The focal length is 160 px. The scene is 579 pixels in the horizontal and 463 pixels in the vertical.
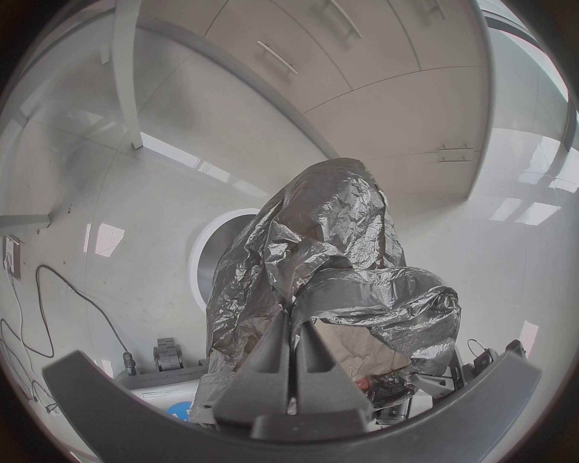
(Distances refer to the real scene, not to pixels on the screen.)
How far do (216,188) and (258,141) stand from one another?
9.83 inches

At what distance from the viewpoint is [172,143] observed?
339 millimetres

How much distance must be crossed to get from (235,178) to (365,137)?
54.8cm

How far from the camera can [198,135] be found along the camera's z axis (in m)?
0.387

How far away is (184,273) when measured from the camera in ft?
1.302

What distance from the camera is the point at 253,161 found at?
20.81 inches

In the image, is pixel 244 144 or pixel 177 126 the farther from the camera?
pixel 244 144

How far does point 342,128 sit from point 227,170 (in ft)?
1.582

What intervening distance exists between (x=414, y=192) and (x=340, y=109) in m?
0.693

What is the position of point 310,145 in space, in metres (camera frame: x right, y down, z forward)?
(0.115, -0.450, 0.740)

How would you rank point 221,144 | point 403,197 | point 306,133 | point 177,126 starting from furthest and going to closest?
point 403,197 → point 306,133 → point 221,144 → point 177,126

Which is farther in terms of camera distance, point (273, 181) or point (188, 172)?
point (273, 181)

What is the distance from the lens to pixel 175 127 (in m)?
0.335

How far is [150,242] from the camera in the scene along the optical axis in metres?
0.329

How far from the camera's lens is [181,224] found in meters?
0.387

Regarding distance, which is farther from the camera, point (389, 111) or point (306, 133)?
point (306, 133)

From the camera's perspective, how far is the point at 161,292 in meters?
0.346

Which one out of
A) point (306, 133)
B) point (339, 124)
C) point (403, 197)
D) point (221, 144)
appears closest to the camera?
point (221, 144)

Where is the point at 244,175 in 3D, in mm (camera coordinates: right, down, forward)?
(-154, -195, 512)

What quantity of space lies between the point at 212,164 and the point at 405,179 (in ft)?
3.022

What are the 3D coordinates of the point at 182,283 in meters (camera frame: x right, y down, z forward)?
(-0.313, 0.151, 0.392)

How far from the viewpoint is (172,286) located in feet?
1.213

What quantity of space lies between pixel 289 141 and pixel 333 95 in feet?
0.919
